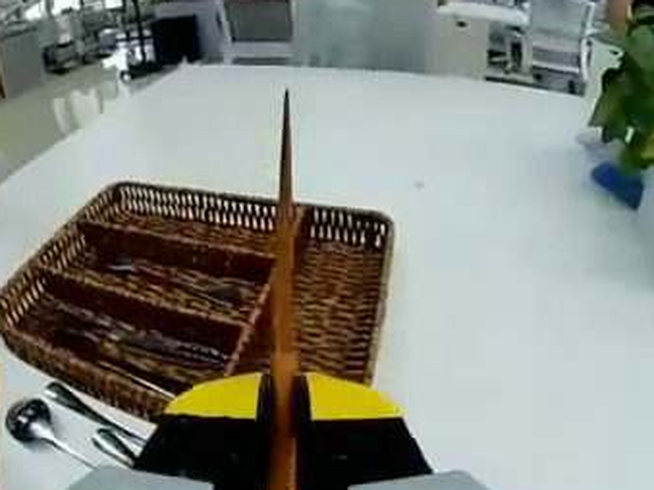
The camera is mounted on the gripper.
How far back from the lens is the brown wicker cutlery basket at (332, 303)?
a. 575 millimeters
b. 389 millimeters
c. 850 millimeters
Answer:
b
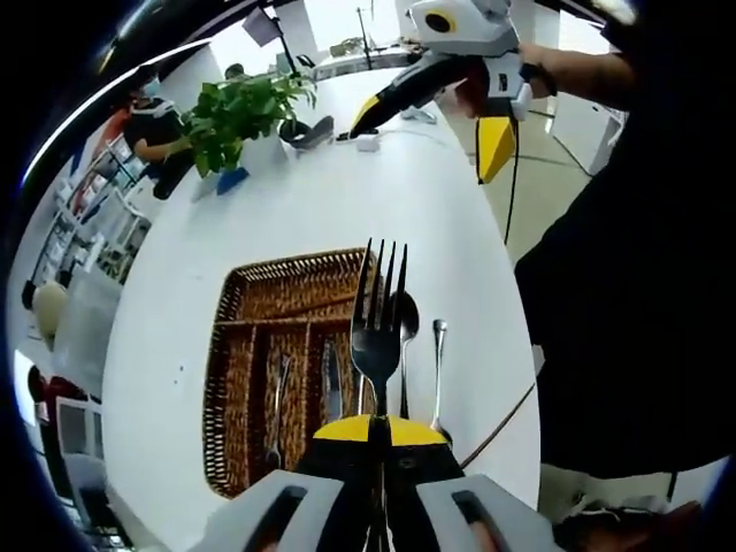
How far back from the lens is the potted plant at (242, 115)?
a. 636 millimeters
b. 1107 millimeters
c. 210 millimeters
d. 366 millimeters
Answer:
d
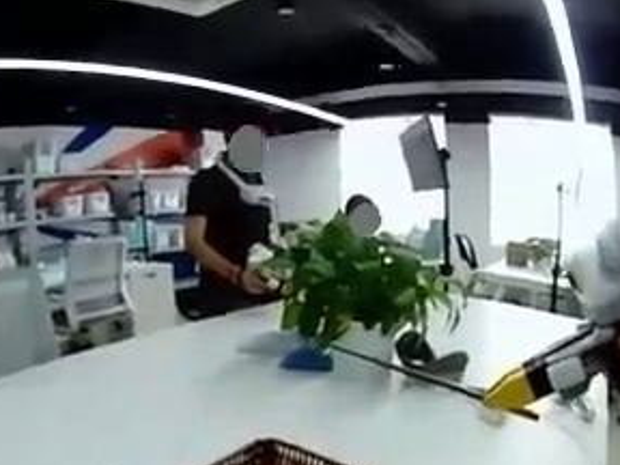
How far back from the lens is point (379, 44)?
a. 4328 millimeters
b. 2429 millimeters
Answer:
a
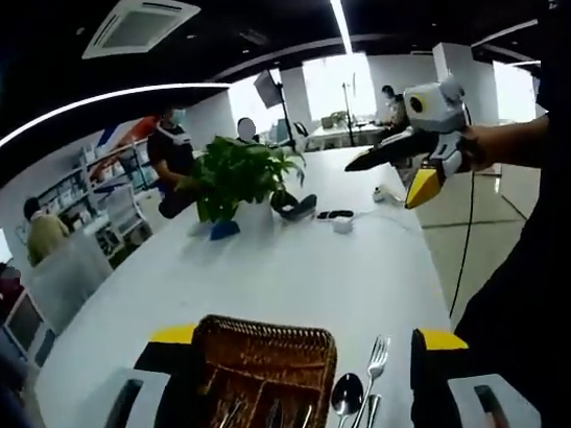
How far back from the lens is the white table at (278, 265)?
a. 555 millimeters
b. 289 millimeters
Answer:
a
